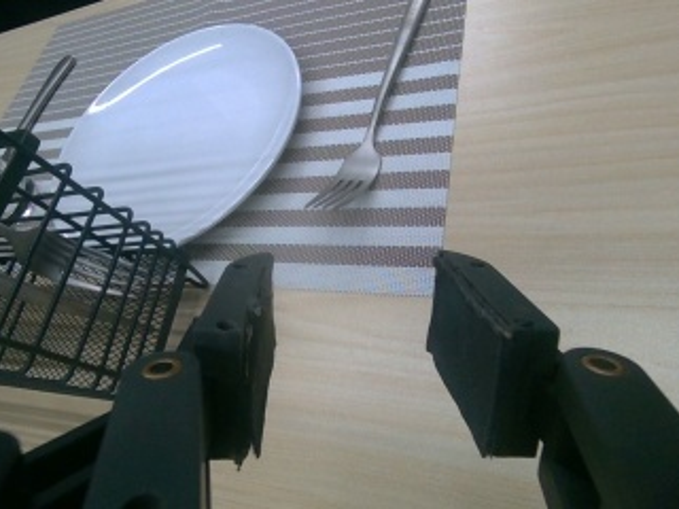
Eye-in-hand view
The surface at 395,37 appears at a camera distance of 29.9 cm.
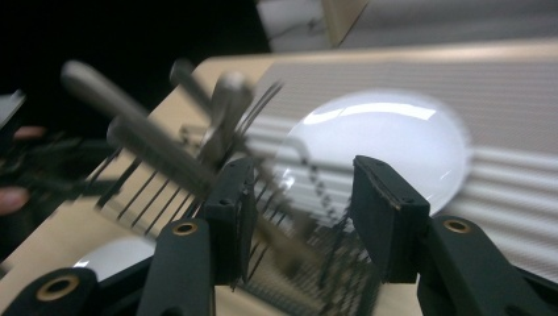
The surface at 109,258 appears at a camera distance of 34.7 cm.
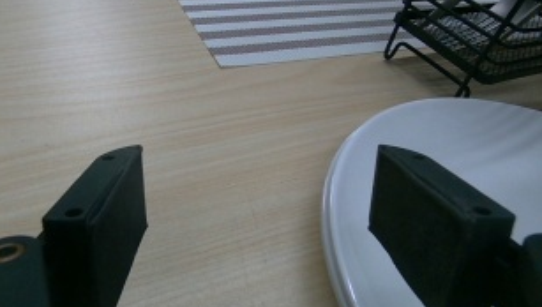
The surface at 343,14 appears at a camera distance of 33.7 cm.
